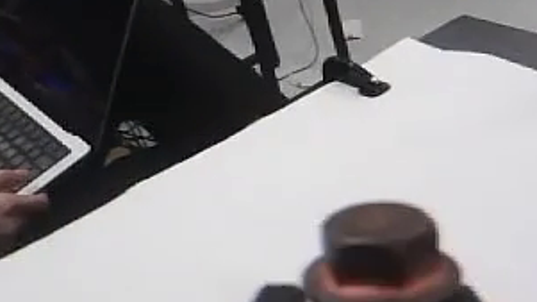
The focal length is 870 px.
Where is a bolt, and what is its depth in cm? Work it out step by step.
Location: (384, 258)
Edges: (322, 243), (437, 243)
Size in the image = 437 - 322 = 115 px
Real size ≈ 1.5 cm
Depth = focal length × real size / size in the image = 870 × 1.5 / 115 = 11.3 cm
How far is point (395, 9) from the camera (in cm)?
285.3
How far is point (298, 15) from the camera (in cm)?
286.0
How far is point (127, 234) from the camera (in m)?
0.621
